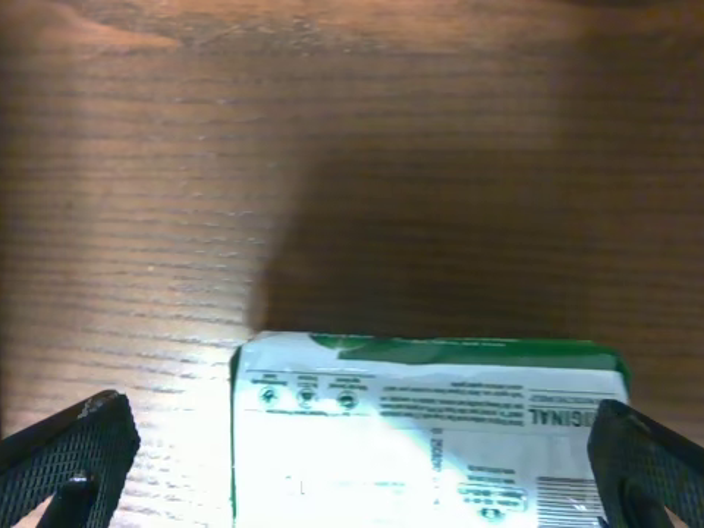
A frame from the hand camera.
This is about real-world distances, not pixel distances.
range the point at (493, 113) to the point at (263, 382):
90 mm.
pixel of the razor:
Not in frame.
